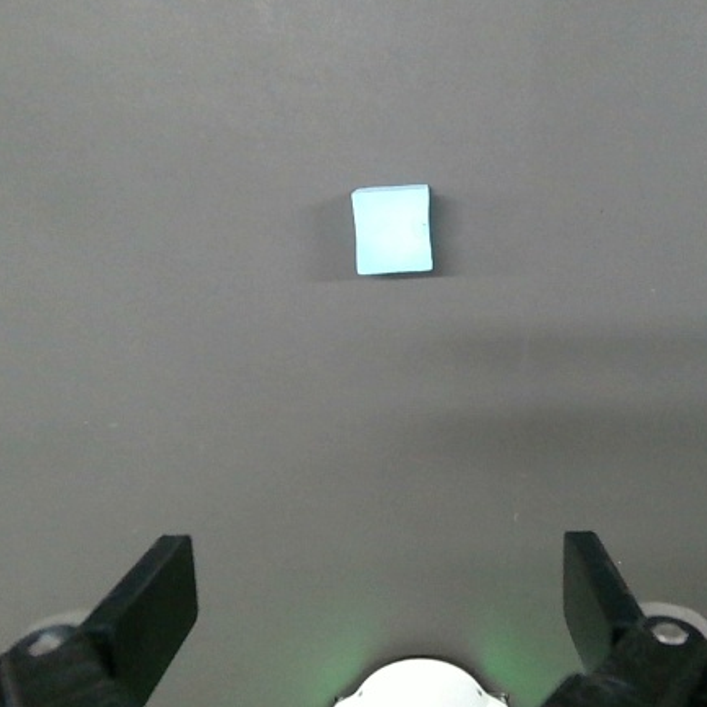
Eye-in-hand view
distance from fingertips to the blue block?
346 millimeters
